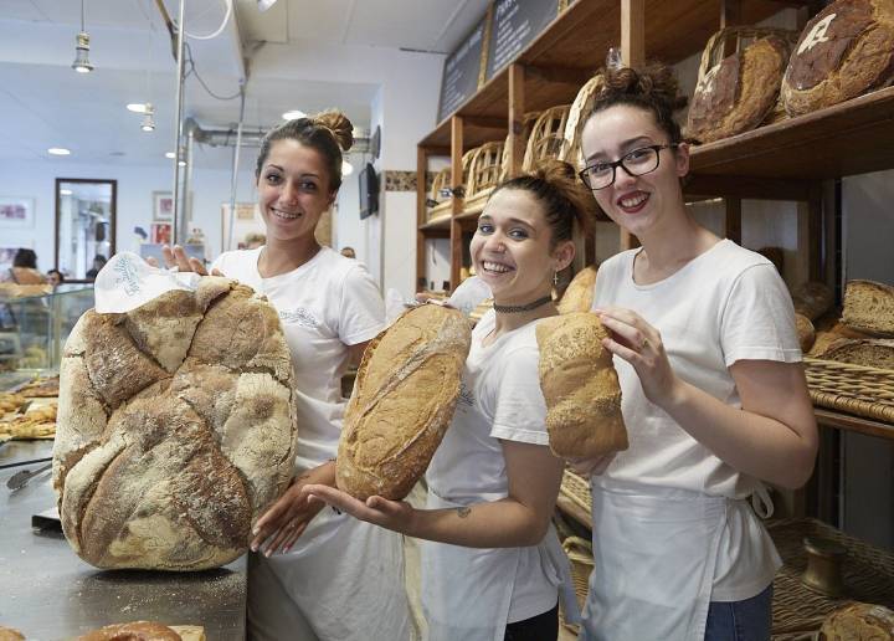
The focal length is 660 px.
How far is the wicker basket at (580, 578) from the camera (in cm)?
237.9
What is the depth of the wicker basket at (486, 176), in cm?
350.6
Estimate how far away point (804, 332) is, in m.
1.685
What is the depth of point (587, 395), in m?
0.965
